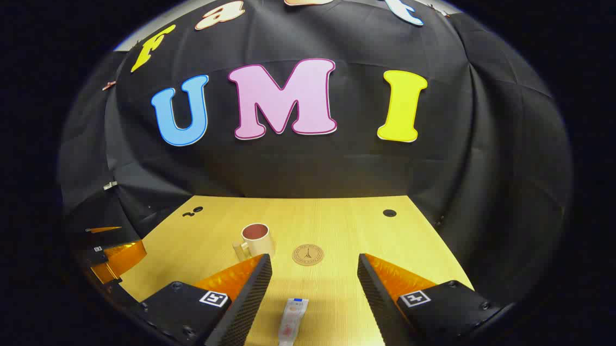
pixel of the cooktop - can't see any cooktop
